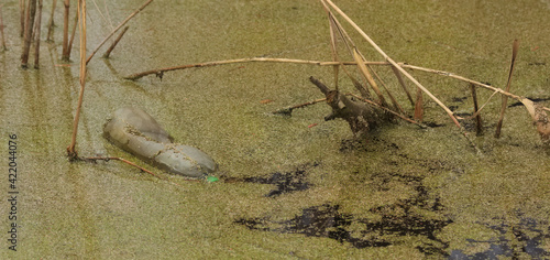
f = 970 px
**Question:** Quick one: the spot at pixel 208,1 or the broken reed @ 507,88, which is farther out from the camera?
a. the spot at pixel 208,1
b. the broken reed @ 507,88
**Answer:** a.

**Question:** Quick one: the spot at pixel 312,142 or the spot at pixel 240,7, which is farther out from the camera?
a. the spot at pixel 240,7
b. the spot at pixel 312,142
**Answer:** a.

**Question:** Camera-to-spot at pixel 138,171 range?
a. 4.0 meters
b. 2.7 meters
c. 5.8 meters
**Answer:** b.

